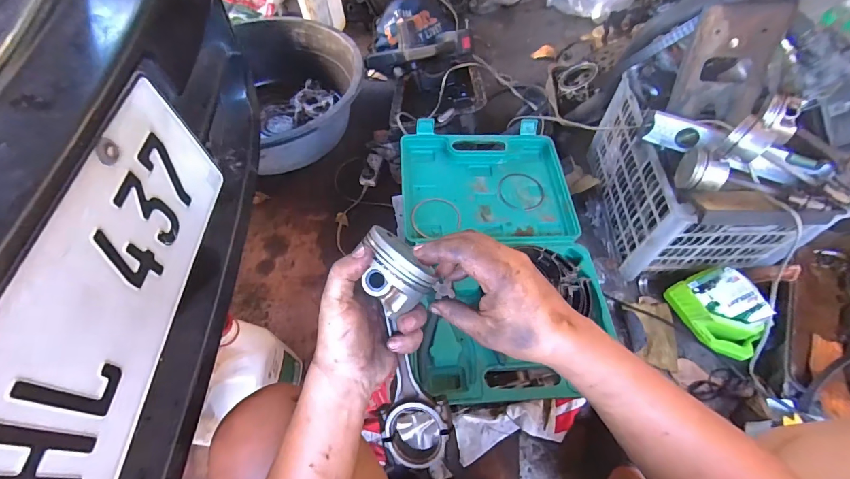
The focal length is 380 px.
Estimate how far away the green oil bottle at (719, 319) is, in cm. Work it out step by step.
Opposite edges: (680, 280), (749, 359)
Actual size: about 21.0 cm
Size in the image = sqrt((749 - 680)^2 + (359 - 280)^2) = 105 px
Depth = focal length * actual size / size in the image = 380 * 21.0 / 105 = 76.0 cm
